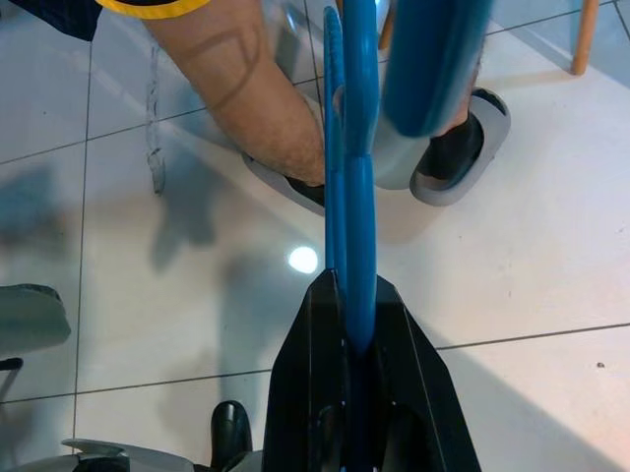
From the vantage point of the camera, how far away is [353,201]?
72 mm

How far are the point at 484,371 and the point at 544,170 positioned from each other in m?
0.35

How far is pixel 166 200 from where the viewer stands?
84.6cm

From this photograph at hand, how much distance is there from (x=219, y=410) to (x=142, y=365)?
0.619ft

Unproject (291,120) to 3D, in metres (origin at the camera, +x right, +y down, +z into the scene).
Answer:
(-0.027, -0.118, 0.424)

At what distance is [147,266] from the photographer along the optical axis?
32.16 inches

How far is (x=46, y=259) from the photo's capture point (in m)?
0.89

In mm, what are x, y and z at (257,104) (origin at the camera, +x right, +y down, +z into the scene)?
(-57, -121, 382)

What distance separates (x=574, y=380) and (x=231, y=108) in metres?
0.62

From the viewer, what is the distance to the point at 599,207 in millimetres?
650

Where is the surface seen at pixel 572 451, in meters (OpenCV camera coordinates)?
(0.371, 0.322, 0.583)

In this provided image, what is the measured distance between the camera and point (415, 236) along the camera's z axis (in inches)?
27.62

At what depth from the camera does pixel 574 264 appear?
0.64 meters

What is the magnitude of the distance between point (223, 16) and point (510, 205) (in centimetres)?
56.1

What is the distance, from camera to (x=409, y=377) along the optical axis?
6.8cm

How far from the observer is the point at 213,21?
12.03 inches

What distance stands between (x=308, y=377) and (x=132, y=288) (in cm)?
84.0

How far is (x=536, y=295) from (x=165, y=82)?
88.6 cm

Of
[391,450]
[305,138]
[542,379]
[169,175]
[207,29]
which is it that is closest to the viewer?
[391,450]

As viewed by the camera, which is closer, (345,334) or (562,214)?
(345,334)

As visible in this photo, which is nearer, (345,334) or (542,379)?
(345,334)

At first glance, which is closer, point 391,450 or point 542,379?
point 391,450

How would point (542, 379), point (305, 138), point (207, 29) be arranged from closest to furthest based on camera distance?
point (207, 29) < point (305, 138) < point (542, 379)
